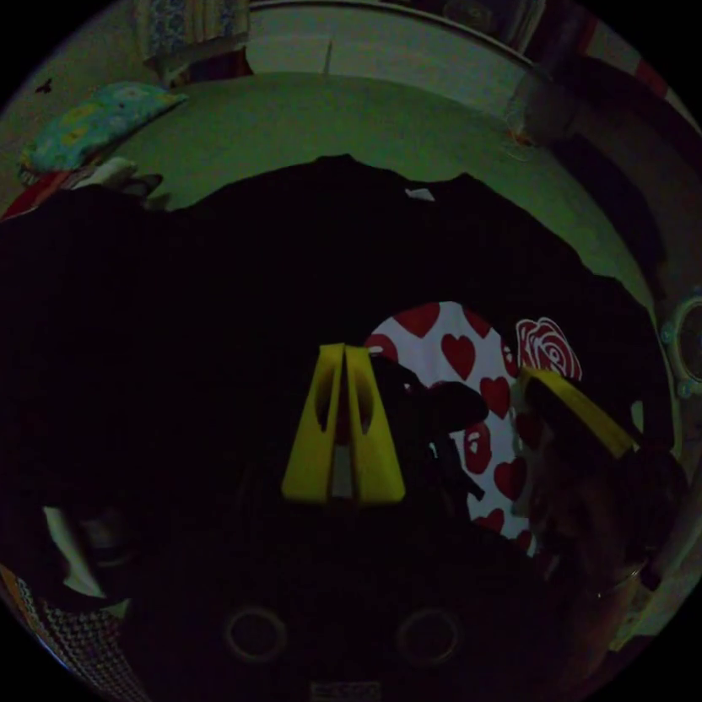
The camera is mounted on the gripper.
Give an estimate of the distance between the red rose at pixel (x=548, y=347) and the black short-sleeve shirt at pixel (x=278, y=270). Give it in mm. 441
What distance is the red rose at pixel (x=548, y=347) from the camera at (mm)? 324
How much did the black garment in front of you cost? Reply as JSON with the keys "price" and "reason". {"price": null, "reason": "I can't tell what the garment cost from a photo."}
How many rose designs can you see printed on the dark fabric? I can see one rose design.
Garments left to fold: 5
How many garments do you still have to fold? 5 garments
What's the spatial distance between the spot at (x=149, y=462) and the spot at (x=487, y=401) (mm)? 428
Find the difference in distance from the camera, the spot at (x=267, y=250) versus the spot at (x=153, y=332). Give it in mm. 59
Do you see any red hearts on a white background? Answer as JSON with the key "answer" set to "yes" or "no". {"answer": "yes"}
